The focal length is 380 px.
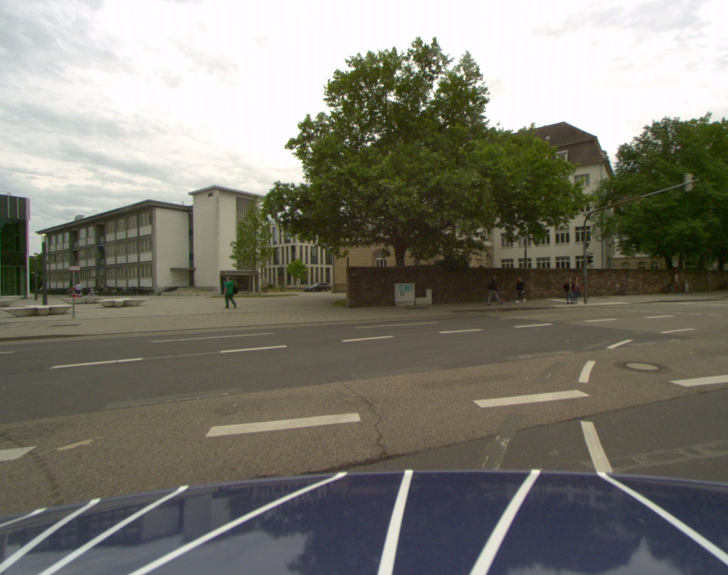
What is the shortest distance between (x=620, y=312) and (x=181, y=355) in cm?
1624

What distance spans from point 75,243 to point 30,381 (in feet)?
236

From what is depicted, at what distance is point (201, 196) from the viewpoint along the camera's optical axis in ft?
161

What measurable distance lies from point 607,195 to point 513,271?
19.4 meters

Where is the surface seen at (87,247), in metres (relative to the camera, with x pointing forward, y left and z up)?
(62.60, 41.23, 6.15)

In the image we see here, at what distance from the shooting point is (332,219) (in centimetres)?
2505

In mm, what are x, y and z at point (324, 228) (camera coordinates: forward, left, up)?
(27133, 2575, 4220)

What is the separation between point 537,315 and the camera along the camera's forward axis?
15213 millimetres

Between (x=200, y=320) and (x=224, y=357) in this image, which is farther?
(x=200, y=320)

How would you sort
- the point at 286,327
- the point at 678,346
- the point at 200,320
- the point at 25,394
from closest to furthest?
the point at 25,394
the point at 678,346
the point at 286,327
the point at 200,320

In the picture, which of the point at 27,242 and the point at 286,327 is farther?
the point at 27,242

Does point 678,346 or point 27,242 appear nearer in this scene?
point 678,346

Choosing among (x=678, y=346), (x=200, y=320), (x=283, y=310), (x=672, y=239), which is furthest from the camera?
(x=672, y=239)

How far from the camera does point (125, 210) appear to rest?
52217 millimetres

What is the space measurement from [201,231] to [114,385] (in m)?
46.1

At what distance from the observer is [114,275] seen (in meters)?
56.4

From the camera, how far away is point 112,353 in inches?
409

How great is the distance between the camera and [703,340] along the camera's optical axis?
783 centimetres

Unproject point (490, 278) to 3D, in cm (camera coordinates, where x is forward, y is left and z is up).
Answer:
(2182, -772, 55)

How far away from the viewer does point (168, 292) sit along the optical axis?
151 ft

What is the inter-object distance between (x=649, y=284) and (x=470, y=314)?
24.9m

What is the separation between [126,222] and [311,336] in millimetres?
51111

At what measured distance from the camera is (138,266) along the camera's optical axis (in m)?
51.7
